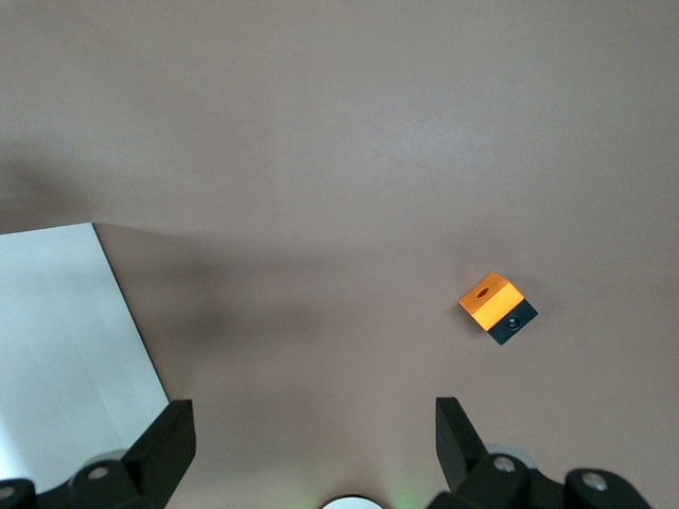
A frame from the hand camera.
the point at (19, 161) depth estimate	63 centimeters.
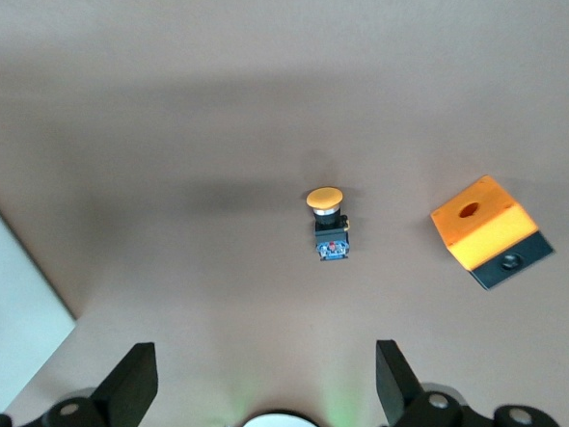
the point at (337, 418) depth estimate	58 centimeters.
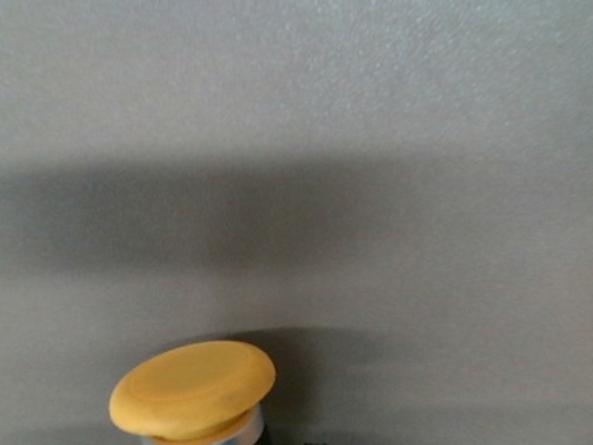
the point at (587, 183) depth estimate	14 centimeters.
